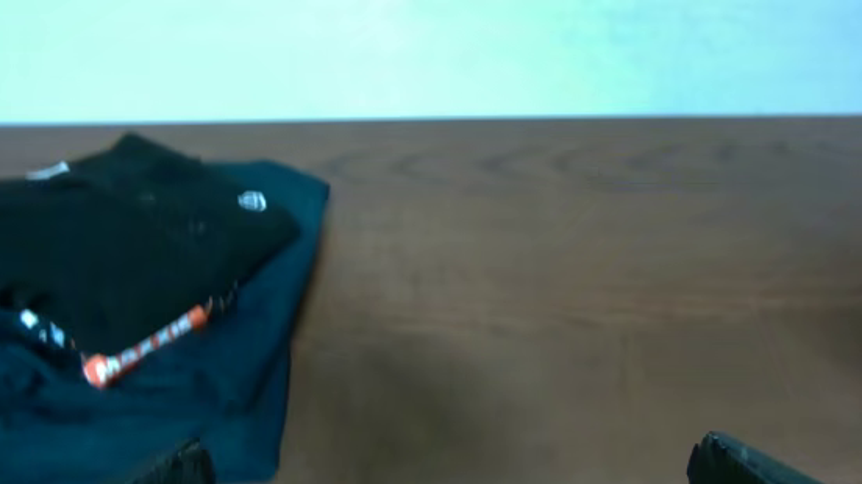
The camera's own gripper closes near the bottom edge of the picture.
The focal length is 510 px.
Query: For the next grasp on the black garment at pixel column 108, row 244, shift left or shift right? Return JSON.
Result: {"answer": "left"}
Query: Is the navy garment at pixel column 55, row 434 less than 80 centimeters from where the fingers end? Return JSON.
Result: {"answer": true}
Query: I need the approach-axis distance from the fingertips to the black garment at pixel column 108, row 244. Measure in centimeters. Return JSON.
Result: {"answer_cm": 25.7}
